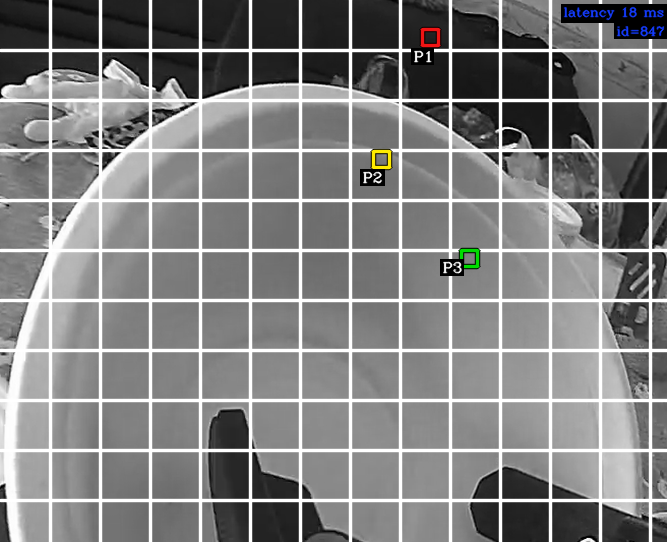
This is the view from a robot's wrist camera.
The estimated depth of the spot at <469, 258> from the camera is 17 cm.
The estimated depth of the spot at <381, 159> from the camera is 15 cm.
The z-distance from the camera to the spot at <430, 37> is 152 cm.
